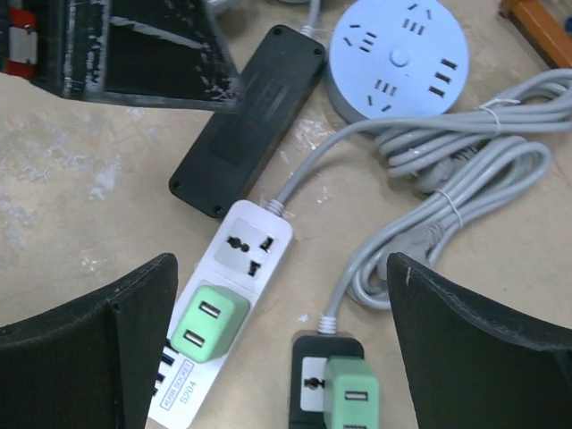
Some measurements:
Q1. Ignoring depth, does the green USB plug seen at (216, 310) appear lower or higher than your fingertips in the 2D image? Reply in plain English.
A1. In the 2D image, the green USB plug seen at (216, 310) appears lower than the fingertips.

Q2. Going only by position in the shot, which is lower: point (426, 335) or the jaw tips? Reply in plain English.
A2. Point (426, 335) is lower in the shot.

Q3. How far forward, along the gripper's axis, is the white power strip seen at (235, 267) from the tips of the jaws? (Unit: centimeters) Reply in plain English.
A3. Around 6.1 cm to go.

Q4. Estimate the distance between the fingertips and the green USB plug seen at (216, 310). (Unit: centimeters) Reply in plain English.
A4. About 8.6 cm from the green USB plug seen at (216, 310).

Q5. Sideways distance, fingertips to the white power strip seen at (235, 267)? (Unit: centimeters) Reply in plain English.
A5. 3.3 cm left or so.

